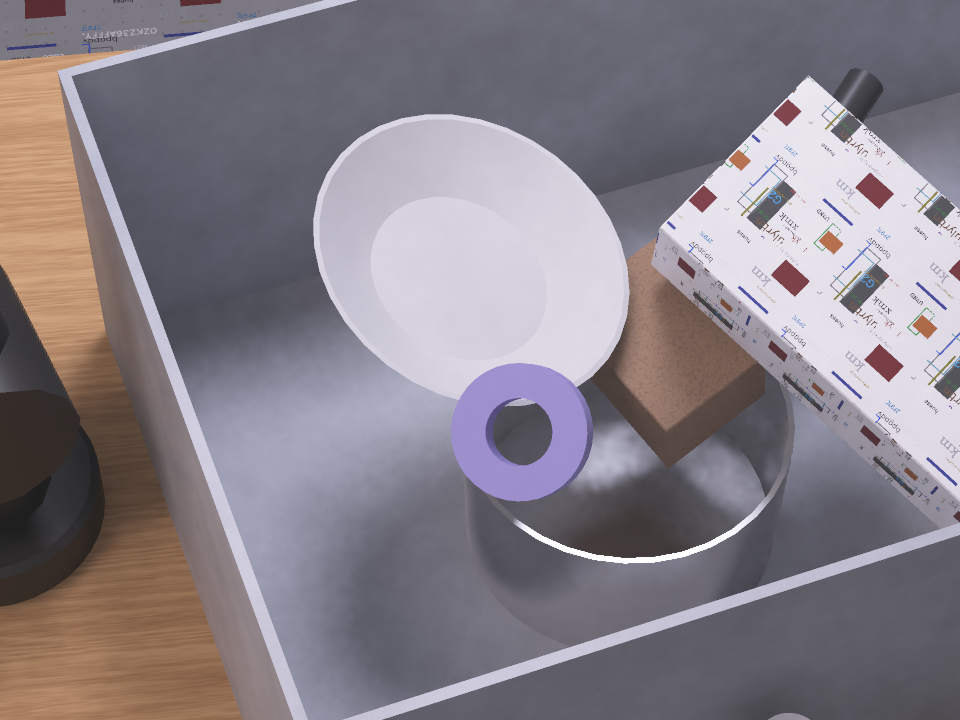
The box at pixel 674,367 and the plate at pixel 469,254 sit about 0.4 feet from each other.
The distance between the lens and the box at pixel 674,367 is 4.5 feet.
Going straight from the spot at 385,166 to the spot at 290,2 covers 4.5 feet.
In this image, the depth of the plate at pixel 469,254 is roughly 4.6 feet.
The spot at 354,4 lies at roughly 4.7 feet from the camera.
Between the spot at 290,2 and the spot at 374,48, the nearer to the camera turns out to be the spot at 374,48.
